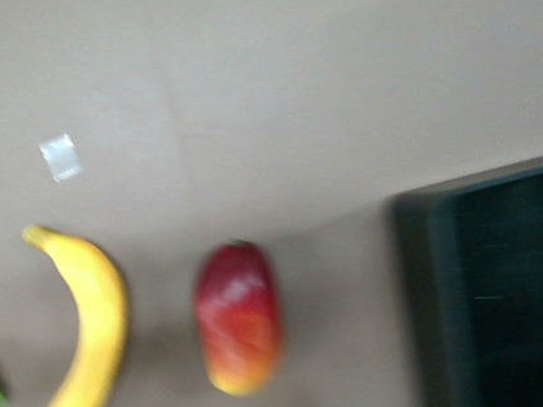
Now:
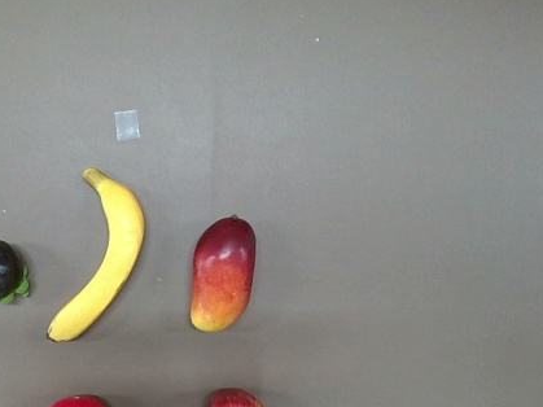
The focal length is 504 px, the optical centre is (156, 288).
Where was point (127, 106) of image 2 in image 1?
[53, 133]
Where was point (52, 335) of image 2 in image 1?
out of view
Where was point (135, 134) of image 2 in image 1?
[75, 165]
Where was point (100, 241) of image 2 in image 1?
[72, 314]
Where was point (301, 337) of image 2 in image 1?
[358, 360]
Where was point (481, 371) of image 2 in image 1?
out of view
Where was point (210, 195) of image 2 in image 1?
[194, 215]
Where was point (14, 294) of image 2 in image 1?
out of view
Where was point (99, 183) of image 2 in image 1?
[46, 243]
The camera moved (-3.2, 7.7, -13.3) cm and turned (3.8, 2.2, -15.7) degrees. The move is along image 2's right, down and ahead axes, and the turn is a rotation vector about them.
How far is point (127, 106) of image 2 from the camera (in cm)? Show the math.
Same point in image 1: (53, 133)
Lens distortion: small
Without the rotation = (53, 133) rotated by (-3.8, -2.2, 15.7) degrees = (76, 143)
Shift in x = 76 − 127 = -51 px
Pixels from centre = 76 − 156 = -80 px
Depth = (focal length × move right − pixels from centre × move ahead) / shift = (504 × (-3.2) − (-80) × (-13.3)) / (-51) = (-1612.8 − 1064) / (-51) = -2676.8 / (-51) = 52.5 cm
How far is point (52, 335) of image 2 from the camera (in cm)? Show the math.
Same point in image 1: out of view, so can't triangulate
Depth ≈ 54.1 cm
